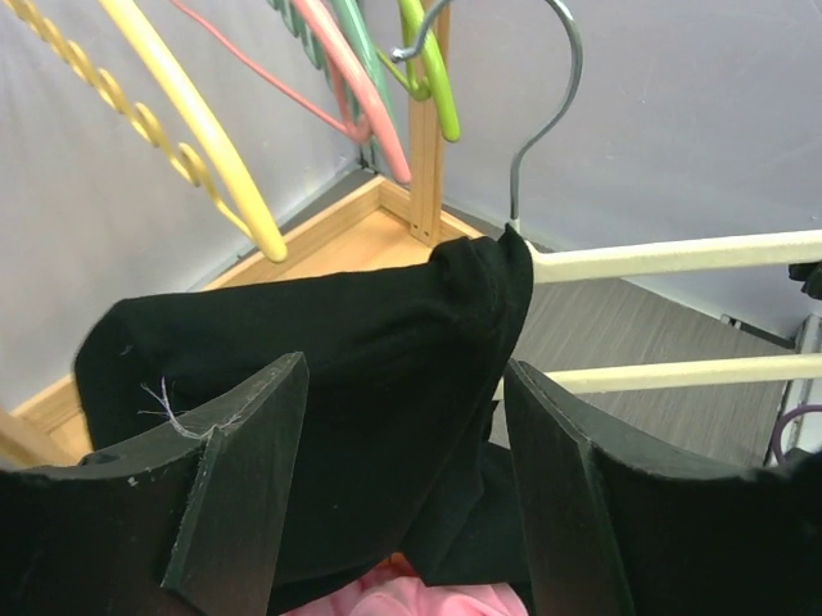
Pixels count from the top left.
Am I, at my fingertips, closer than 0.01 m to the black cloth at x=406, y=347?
No
